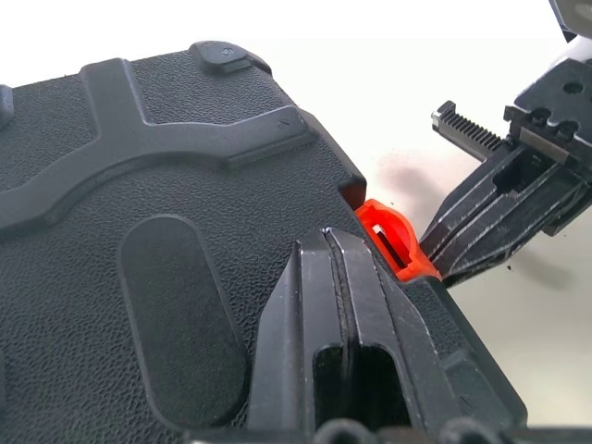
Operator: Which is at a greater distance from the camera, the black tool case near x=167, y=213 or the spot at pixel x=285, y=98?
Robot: The spot at pixel x=285, y=98 is the farther one.
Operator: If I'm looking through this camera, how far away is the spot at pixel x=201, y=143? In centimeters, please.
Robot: Its depth is about 12.2 cm.
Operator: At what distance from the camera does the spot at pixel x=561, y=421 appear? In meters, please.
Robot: The depth is 0.129 m.
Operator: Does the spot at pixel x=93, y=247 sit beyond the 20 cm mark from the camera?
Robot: No.
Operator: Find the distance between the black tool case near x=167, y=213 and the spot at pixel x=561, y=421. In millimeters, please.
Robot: 153 mm
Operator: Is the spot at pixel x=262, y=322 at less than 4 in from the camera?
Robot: Yes.
